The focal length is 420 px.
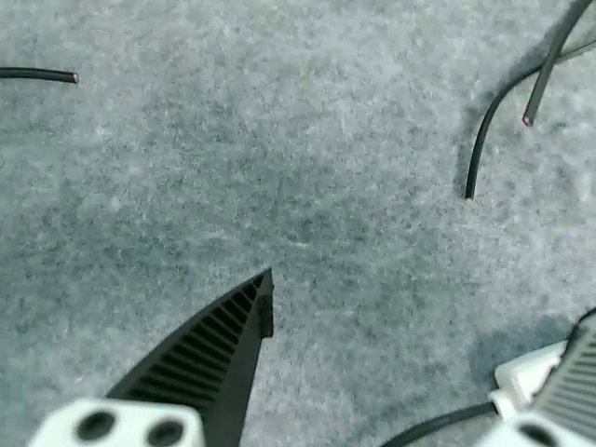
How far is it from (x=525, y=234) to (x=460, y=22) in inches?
4.25

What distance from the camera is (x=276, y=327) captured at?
0.188m

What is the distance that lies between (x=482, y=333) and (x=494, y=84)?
0.118m

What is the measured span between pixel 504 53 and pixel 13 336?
26.5cm

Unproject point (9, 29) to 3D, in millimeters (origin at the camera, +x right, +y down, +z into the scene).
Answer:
(-147, -99, 213)

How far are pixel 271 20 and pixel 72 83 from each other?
103 mm

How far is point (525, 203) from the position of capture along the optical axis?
7.65 inches

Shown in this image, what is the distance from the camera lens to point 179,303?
190 mm

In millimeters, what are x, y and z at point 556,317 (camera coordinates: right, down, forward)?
(115, 42, 188)

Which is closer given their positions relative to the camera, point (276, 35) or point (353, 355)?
point (353, 355)

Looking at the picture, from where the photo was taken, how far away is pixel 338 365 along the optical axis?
185 mm

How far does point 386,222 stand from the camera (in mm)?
194

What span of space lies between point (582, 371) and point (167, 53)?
8.18 inches

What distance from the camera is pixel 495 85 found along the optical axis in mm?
204

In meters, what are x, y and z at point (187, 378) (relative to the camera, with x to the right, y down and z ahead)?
(-0.023, 0.032, 0.088)

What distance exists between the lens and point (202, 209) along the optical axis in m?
0.196

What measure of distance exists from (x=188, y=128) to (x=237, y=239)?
5.9 centimetres

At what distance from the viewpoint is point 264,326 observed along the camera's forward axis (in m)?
0.123

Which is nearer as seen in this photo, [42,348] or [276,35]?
[42,348]

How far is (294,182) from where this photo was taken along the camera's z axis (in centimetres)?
19.8

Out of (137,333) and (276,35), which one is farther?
(276,35)
